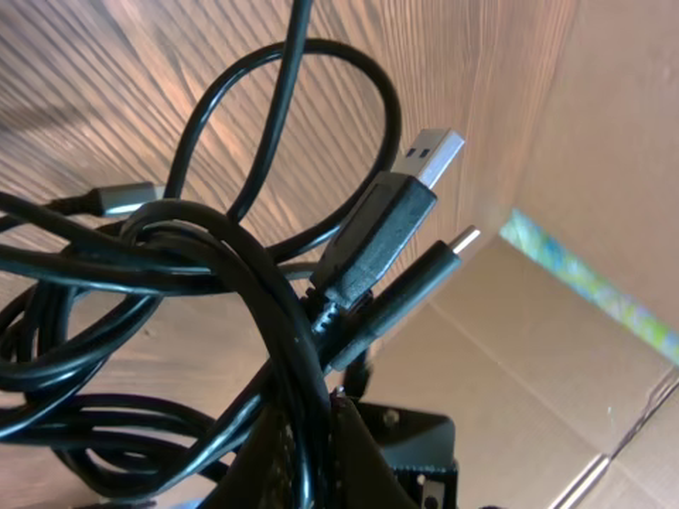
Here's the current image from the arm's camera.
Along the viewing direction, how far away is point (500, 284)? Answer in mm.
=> 989 mm.
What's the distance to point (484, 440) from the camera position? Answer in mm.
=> 894 mm.
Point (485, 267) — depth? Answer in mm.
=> 1008 mm.
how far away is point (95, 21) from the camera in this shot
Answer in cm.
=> 17.7 cm.
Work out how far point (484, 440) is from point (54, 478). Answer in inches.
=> 29.4 in.
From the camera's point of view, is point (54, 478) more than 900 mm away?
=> No.
